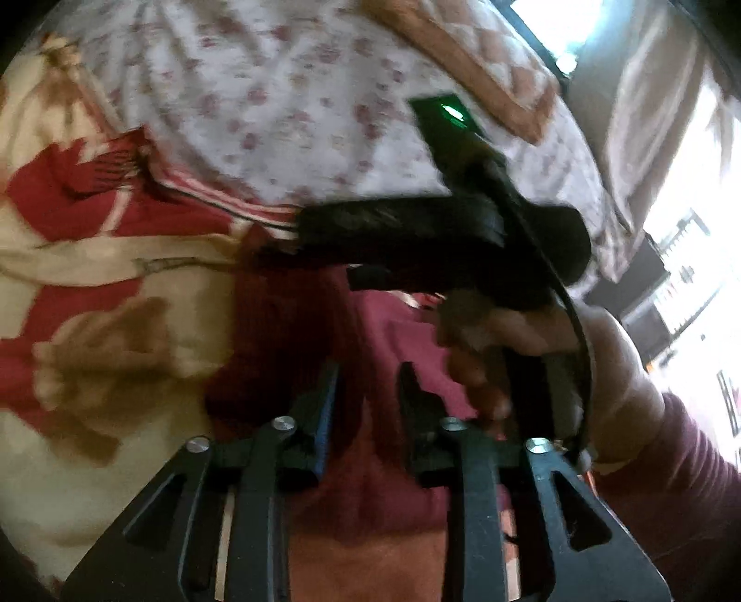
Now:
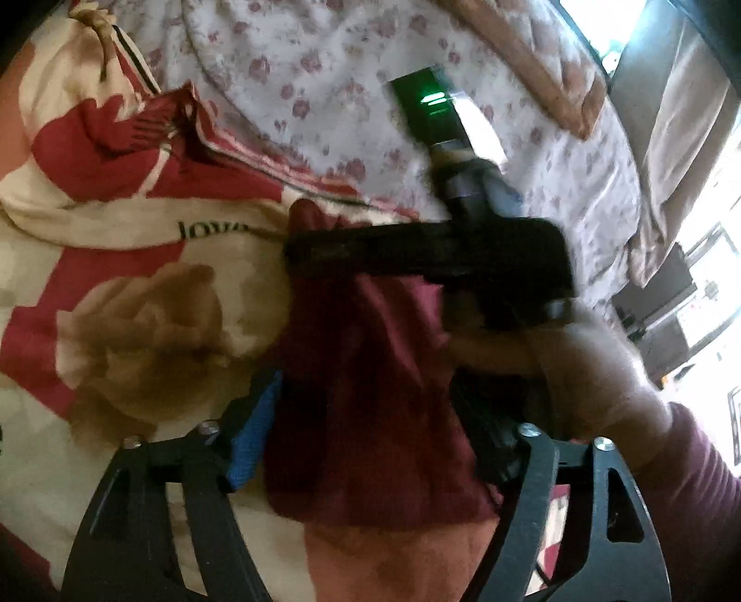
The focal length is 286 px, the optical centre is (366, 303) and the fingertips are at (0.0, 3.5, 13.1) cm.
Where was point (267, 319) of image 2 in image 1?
[214, 345]
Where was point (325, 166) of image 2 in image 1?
[273, 196]
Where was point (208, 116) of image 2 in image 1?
[161, 156]
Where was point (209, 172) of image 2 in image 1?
[164, 209]
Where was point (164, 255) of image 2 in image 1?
[125, 290]
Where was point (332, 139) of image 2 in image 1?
[279, 169]
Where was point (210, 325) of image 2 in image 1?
[163, 351]
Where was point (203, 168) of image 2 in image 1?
[158, 206]
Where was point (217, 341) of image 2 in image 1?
[169, 365]
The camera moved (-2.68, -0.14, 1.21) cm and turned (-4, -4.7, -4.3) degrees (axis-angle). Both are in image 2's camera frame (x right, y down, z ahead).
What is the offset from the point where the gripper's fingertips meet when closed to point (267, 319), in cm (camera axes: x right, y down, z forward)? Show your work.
In image 1: (214, 345)
Lens distortion: too large to triangulate
Estimated depth ≈ 16.0 cm
Right of the camera ≈ -5.8 cm
Down from the camera ≈ 0.9 cm
From the fingertips = (right, down, depth) - fingertips = (-5.8, 0.9, 16.0) - (0.0, 3.5, 13.1) = (-5.8, -2.6, 2.9) cm
If I closed now, would that point be between the fingertips? no
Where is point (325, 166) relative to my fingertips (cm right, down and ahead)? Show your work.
In image 1: (273, 196)
Lens distortion: too large to triangulate
Estimated depth ≈ 28.5 cm
Right of the camera ≈ -4.5 cm
Down from the camera ≈ -14.9 cm
From the fingertips = (right, down, depth) - fingertips = (-4.5, -14.9, 28.5) - (0.0, 3.5, 13.1) = (-4.5, -18.4, 15.4) cm
If I closed now, would that point be between the fingertips? no
